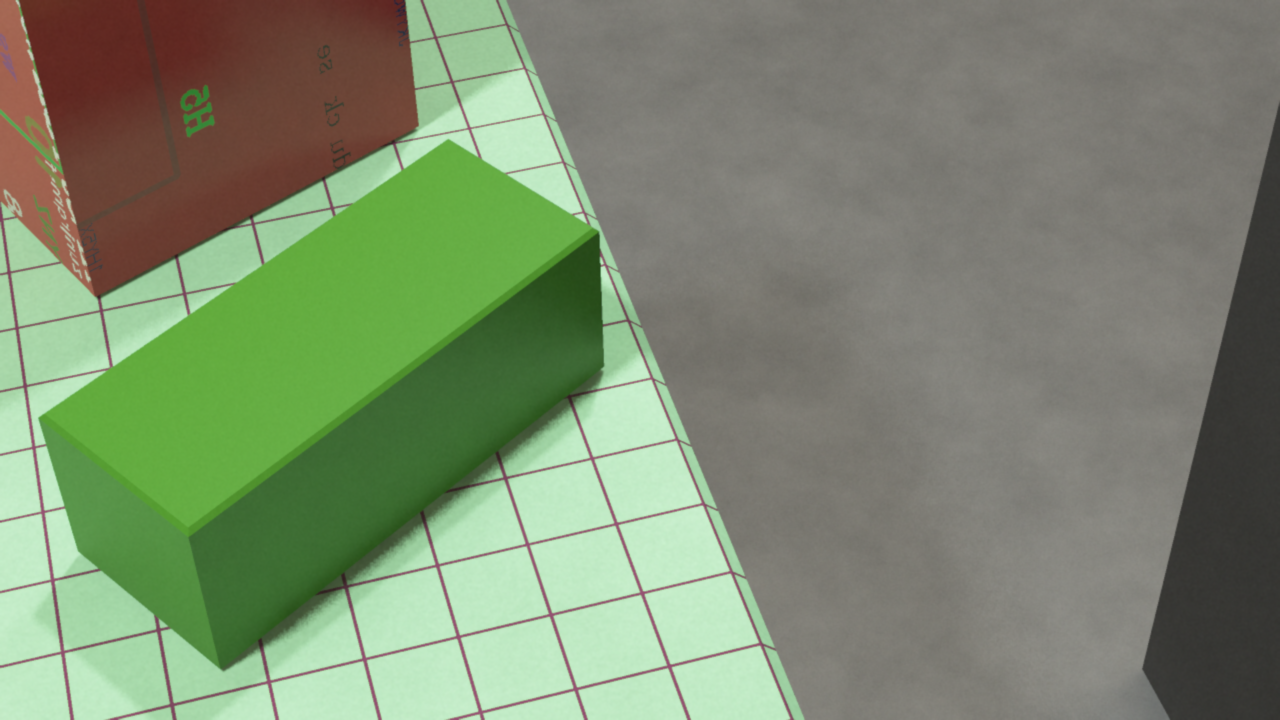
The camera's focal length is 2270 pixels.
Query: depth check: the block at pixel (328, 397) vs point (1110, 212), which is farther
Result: point (1110, 212)
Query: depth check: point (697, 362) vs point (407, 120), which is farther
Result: point (697, 362)
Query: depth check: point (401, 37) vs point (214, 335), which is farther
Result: point (401, 37)
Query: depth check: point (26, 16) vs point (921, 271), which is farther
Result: point (921, 271)
